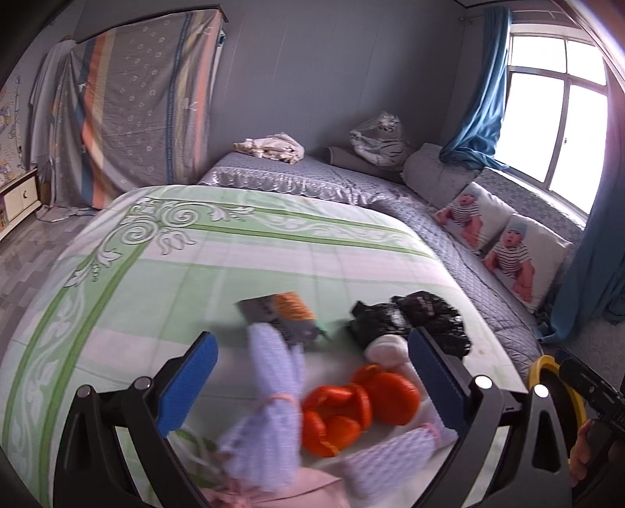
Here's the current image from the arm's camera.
Of pixel (259, 352) and pixel (211, 114), which lies nearer to the camera? -> It looks like pixel (259, 352) is nearer.
Which is closer to the camera if you compare pixel (135, 235) and pixel (324, 394)? -> It's pixel (324, 394).
How far from the camera would you say pixel (231, 232) is? In metres, please. -> Looks like 0.379 meters.
I need to know which is nearer the camera, pixel (152, 213) or pixel (134, 145). -> pixel (152, 213)
dist pixel (135, 235) to pixel (134, 145)? In metres, please. -> They're about 1.651 meters apart.
Roughly how far is pixel (231, 232) from pixel (152, 213) in the actual scene? In metres, please. -> I'd say 0.166 meters.
